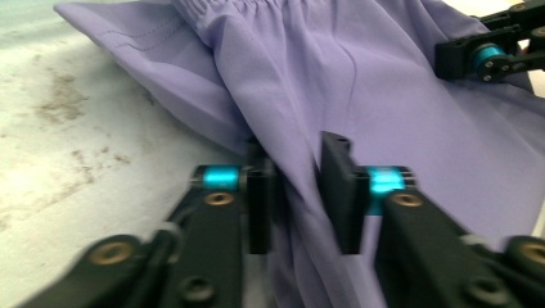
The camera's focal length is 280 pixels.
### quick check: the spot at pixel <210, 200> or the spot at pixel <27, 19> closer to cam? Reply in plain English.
The spot at pixel <210, 200> is the nearer one.

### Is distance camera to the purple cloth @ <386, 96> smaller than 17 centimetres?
yes

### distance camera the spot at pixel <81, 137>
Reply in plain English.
Roughly 9.9 centimetres from the viewpoint.

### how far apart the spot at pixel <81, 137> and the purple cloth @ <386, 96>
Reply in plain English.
Just about 13.0 centimetres.

